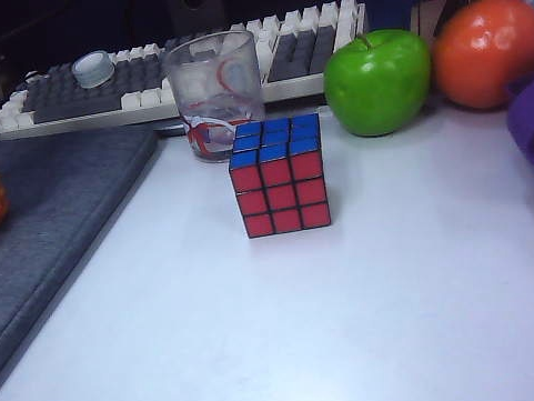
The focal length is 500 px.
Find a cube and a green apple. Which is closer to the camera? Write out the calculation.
Cube: pixel (275, 171), depth ≈ 32.3 cm
Green apple: pixel (378, 77), depth ≈ 38.2 cm
Depths: 32.3 < 38.2
Answer: cube
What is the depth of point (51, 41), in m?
0.709
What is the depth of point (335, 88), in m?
0.408
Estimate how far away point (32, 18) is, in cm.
67.7
